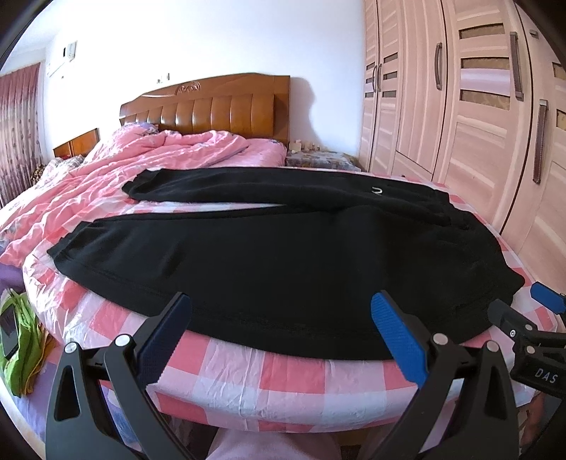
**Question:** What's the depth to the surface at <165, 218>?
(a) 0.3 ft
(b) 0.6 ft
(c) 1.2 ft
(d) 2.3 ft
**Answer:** (c) 1.2 ft

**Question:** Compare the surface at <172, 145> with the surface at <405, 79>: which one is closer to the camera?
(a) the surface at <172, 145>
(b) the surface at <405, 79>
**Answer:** (b) the surface at <405, 79>

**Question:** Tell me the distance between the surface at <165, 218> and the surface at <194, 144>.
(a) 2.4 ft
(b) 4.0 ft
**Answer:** (b) 4.0 ft

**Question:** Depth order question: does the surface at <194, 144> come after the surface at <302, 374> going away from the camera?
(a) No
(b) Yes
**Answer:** (b) Yes

